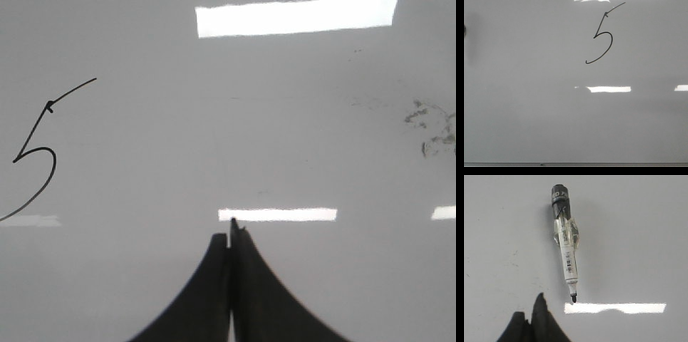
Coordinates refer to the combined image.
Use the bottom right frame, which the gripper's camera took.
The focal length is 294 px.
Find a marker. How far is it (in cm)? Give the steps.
Position in the image: (566, 242)
Endpoints: (562, 184), (570, 296)
Size in pixels = √((570 - 562)² + (296 - 184)²) = 112 px
Real size ≈ 12.8 cm
Distance = focal length · real size / size in pixels = 294 · 12.8 / 112 = 33.6 cm
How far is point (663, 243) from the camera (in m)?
0.345
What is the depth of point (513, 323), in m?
0.115
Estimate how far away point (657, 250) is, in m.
0.344
